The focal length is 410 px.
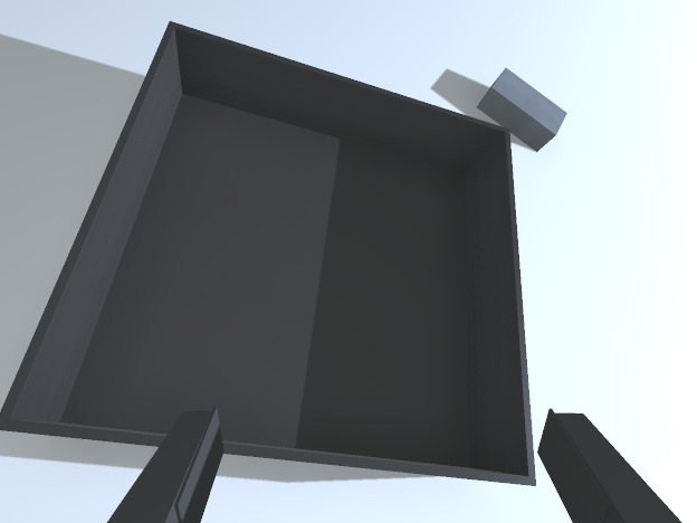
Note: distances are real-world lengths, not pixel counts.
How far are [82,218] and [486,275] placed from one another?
0.993 ft

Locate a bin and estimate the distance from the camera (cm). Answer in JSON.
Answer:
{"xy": [292, 276], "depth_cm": 31.1}

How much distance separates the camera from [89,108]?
31.9cm

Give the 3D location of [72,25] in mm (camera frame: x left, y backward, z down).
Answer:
(232, -342, -198)

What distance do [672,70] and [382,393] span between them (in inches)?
26.09

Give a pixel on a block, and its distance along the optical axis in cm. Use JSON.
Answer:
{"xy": [522, 110], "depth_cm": 42.1}

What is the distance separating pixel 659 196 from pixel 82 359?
23.35 inches

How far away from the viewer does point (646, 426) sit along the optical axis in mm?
353

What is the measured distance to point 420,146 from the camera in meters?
0.37

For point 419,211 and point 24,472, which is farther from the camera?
point 419,211

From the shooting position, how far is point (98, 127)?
315 mm

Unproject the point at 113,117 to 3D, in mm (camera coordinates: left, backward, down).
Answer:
(185, -321, -113)

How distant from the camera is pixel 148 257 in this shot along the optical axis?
0.29 meters

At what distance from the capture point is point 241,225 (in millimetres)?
315

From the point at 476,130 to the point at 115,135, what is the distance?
291 mm

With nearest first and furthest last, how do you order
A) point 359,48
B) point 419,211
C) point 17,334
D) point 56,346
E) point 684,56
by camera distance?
point 56,346 < point 17,334 < point 419,211 < point 359,48 < point 684,56

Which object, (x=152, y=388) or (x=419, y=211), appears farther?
(x=419, y=211)

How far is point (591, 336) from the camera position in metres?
0.37

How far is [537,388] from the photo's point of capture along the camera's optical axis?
13.29 inches
